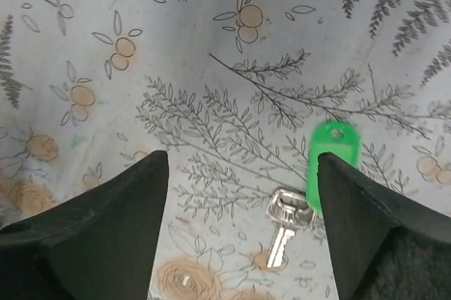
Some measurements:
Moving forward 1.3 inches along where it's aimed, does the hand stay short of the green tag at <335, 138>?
Nope
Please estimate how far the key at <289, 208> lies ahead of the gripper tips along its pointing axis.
0.6 centimetres
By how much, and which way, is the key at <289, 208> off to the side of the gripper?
Right: 2.4 centimetres
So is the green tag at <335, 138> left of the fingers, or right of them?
Right
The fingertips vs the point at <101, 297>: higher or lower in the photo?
Higher
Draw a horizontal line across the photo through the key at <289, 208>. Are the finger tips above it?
Yep
